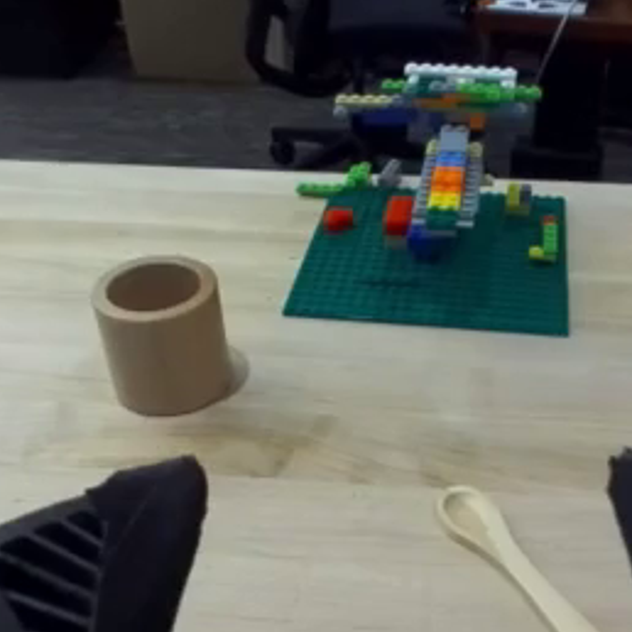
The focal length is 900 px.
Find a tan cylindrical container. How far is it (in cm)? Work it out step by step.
Pixel: (155, 295)
Edge pixels: (148, 257), (177, 411)
Apparent size = sqrt((177 - 148)^2 + (411 - 257)^2) = 157 px
True size: about 7.7 cm
Depth = focal length * true size / apparent size = 900 * 7.7 / 157 = 44.1 cm
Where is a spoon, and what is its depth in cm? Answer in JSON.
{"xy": [471, 518], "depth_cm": 38.5}
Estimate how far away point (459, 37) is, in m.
1.983
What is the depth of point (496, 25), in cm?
128.8
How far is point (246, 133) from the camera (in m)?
2.837
